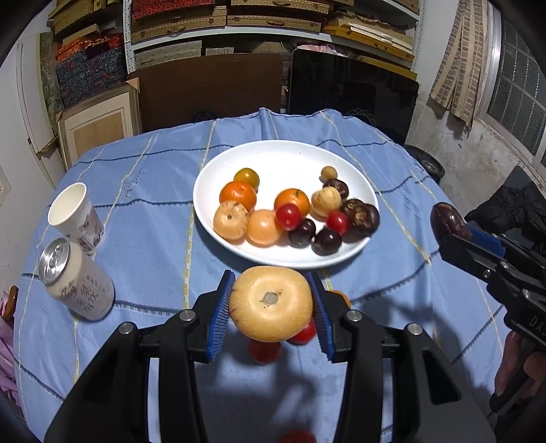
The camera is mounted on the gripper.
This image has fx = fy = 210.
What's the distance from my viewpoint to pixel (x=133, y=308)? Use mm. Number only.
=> 185
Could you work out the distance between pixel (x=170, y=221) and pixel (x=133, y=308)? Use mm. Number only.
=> 131
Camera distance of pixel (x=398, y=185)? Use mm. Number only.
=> 351
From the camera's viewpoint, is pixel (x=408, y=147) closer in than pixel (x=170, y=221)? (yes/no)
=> no
